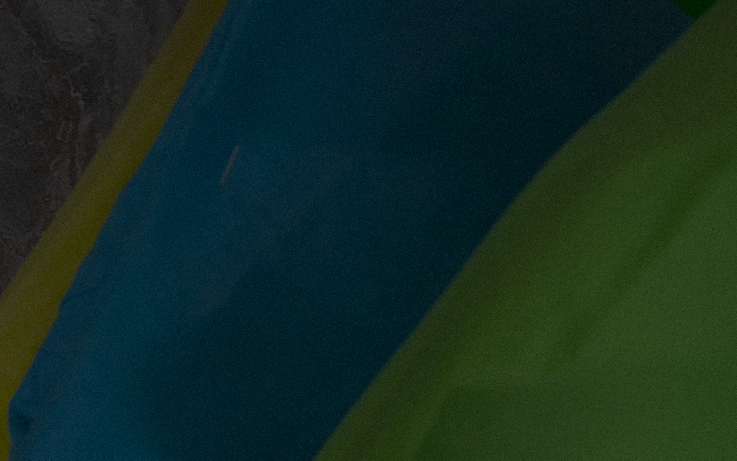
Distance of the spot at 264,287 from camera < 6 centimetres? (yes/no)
No
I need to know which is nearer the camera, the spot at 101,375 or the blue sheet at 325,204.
The spot at 101,375
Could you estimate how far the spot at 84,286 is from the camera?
13.7 centimetres
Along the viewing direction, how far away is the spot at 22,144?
25.6 centimetres
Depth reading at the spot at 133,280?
13.2 centimetres
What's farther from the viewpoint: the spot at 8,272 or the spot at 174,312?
The spot at 8,272
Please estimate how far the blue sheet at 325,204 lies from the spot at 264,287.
2.8 centimetres
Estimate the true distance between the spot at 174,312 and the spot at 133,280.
1.4 centimetres
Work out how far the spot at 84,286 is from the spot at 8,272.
15.3 centimetres
